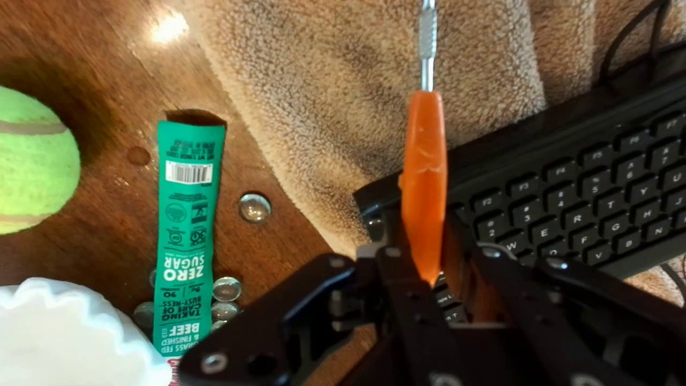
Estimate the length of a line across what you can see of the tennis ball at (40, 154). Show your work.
Real span ≈ 5.0 cm
Edges: (40, 102), (40, 221)
Span in the image = 221 - 102 = 119 px
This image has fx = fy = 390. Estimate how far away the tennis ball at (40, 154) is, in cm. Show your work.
Depth = focal length × real span / span in the image = 390 × 5.0 / 119 = 16.4 cm
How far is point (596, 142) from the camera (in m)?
0.187
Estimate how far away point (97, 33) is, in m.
0.175
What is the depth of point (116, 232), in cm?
22.7
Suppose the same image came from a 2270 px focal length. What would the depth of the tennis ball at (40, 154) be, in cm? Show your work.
Depth = focal length × real span / span in the image = 2270 × 5.0 / 119 = 95.4 cm
